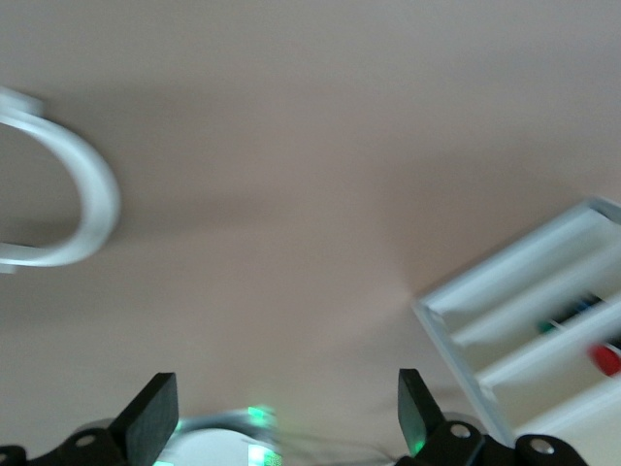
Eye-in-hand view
Lateral offset direction of the small red-capped button at (606, 360) relative to the TCP: left or right? right
